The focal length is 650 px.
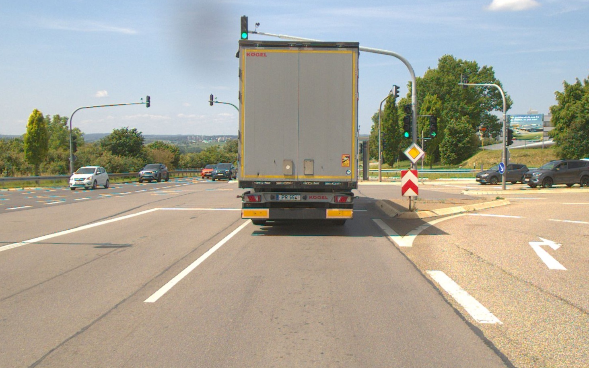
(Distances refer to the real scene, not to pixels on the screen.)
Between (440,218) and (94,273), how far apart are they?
11565 millimetres

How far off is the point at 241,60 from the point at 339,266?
5360 millimetres

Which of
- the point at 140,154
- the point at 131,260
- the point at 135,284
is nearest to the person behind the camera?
the point at 135,284

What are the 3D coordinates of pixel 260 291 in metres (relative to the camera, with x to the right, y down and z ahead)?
(-0.40, 1.22, 7.81)

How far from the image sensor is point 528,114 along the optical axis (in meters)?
78.2

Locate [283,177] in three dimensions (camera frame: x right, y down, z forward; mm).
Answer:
(-236, -127, 13337)

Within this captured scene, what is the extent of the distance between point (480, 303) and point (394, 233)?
7.35 meters

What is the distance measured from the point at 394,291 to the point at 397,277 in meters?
0.98

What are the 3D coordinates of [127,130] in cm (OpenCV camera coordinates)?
(-1893, -584, 7455)

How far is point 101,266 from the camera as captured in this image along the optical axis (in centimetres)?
958

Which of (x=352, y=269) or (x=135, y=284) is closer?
(x=135, y=284)

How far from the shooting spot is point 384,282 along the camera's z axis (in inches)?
331

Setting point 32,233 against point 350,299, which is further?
point 32,233

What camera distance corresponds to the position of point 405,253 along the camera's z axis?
36.4 feet

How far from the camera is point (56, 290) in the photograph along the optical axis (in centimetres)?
786

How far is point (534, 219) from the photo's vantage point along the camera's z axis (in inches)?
737

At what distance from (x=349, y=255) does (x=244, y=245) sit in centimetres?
240

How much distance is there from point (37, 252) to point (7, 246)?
1091 mm

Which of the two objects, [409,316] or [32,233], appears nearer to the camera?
[409,316]

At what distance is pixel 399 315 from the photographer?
6.64 metres

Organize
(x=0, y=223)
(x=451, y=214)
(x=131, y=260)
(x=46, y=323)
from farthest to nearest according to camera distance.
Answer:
(x=451, y=214) > (x=0, y=223) > (x=131, y=260) > (x=46, y=323)

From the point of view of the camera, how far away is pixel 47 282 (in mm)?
8287

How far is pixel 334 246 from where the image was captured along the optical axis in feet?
39.6
